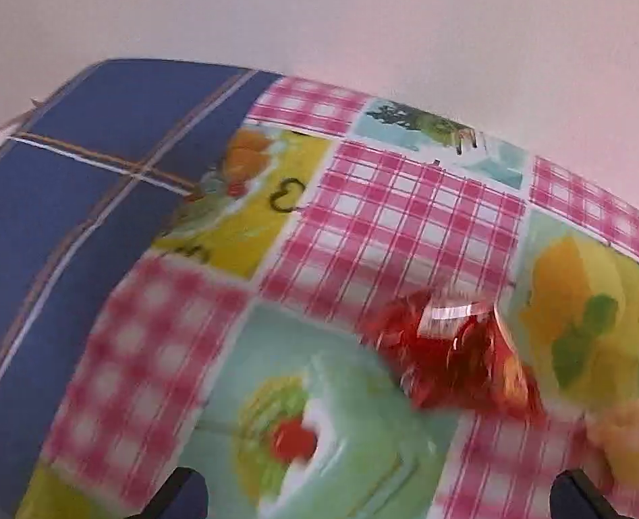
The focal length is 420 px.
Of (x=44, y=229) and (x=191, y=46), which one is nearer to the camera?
(x=44, y=229)

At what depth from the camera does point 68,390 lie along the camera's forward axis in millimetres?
178

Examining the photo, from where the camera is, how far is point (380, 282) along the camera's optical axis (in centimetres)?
21.3

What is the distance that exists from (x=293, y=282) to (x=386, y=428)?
0.087 meters

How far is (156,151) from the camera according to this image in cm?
27.9

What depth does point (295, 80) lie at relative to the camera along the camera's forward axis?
1.011 ft

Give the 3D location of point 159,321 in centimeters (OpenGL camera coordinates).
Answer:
(-8.3, -2.8, -20.1)

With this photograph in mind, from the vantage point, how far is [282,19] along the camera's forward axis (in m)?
0.265

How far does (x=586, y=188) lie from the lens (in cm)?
24.6

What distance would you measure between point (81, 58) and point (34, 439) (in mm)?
400

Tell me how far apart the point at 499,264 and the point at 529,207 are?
0.170 feet

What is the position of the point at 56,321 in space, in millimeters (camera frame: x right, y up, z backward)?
(-152, -25, -201)

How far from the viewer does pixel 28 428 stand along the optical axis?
16.6 cm

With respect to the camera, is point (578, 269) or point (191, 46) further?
point (191, 46)

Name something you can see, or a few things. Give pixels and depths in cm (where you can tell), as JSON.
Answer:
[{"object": "crumpled red wrapper", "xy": [449, 357]}, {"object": "yellow sweet", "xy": [628, 438], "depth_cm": 16.0}]

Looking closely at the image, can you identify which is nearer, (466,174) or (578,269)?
(578,269)

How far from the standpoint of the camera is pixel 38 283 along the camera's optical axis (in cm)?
21.7

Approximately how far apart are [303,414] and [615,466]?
0.541 feet
